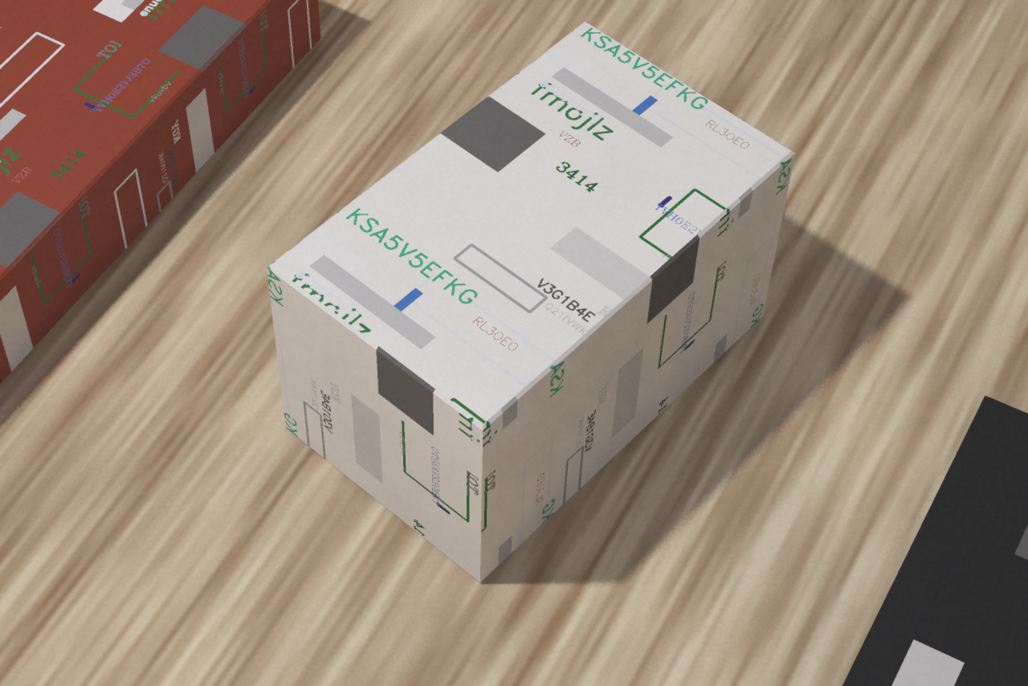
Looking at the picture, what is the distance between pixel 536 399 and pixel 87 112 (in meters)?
0.169

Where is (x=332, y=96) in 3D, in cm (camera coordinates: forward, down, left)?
(59.5, -7.5, 5.5)

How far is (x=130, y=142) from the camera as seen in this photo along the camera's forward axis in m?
0.534

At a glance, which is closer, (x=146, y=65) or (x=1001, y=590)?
(x=1001, y=590)

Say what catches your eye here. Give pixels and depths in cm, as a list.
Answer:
- box (527, 293): 46.2 cm

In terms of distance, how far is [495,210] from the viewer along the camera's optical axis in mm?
478

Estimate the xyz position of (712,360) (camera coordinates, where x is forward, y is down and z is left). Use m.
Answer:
(0.533, 0.005, -0.054)

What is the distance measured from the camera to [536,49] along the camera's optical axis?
0.609 metres

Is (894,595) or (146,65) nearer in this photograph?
(894,595)

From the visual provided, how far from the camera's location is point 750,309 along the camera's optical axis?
0.534 metres

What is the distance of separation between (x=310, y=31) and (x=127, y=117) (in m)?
0.083

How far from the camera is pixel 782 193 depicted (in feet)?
1.648

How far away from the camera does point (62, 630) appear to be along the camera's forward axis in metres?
0.481

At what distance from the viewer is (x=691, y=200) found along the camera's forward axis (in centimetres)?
48.1

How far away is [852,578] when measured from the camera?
0.495m

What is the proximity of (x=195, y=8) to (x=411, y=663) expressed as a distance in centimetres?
20.7

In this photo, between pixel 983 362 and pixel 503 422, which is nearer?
pixel 503 422

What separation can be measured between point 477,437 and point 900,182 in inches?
7.69
